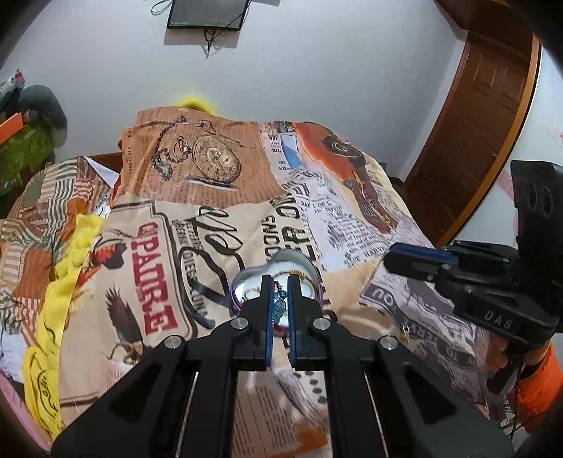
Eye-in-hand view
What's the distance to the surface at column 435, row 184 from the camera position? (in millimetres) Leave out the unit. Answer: 1665
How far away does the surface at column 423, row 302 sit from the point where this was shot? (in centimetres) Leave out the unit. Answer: 26
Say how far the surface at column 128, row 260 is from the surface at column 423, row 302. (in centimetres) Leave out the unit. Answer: 40
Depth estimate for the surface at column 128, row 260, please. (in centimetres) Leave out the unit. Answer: 20
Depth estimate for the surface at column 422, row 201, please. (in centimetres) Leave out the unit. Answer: 183
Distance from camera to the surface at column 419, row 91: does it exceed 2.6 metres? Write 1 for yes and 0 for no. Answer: 0
